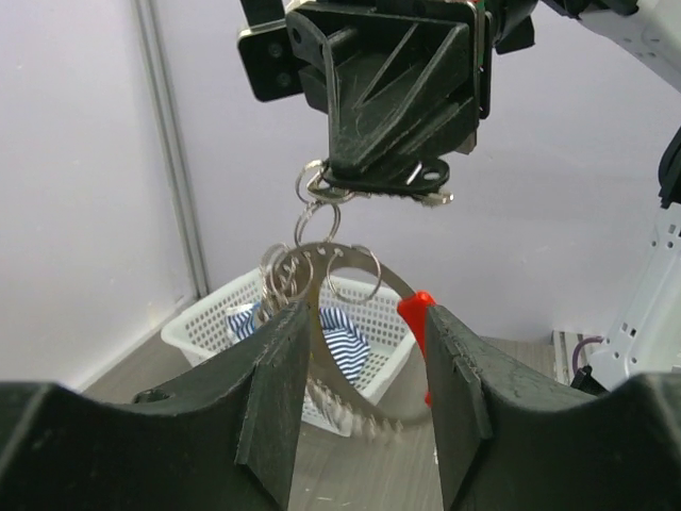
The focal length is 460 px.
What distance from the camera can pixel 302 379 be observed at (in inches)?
5.15

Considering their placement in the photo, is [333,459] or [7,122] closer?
[333,459]

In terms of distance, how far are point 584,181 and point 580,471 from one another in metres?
0.742

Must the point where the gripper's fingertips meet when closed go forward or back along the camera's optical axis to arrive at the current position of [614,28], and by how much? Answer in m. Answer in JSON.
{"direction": "forward", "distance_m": 0.154}

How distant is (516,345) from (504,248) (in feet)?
0.553

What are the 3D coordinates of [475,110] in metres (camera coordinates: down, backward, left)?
(-0.065, -0.203, -0.061)

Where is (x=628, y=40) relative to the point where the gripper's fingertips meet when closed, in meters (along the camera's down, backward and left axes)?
(-0.170, -0.159, -0.194)

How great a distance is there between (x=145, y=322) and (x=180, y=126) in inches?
14.97

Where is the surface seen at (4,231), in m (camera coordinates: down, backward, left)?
(-0.032, -0.649, 0.452)

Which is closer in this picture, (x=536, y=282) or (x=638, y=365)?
(x=638, y=365)

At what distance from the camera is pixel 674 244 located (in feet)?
1.273

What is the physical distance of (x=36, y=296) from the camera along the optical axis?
699 millimetres

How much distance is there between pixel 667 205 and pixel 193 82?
772 mm

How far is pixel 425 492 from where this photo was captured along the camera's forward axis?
0.527 meters

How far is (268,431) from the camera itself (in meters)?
0.090

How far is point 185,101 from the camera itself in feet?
2.859

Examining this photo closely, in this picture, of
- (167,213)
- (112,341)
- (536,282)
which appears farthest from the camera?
(167,213)

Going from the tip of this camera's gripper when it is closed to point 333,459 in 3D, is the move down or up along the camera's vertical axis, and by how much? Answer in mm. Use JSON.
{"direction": "down", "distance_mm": 240}

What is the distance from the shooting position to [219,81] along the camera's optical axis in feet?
2.725

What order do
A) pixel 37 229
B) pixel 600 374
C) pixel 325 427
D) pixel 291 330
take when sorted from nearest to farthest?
pixel 291 330
pixel 600 374
pixel 325 427
pixel 37 229

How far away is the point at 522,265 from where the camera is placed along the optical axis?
768 mm

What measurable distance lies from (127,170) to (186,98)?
17.2cm

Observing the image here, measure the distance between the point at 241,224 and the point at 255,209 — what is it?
0.170 ft

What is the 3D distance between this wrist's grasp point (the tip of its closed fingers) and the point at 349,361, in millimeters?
588

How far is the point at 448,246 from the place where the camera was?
802 millimetres

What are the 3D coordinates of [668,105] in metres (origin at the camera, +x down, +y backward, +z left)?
(-0.209, -0.606, -0.459)

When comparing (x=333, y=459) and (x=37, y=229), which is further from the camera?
(x=37, y=229)
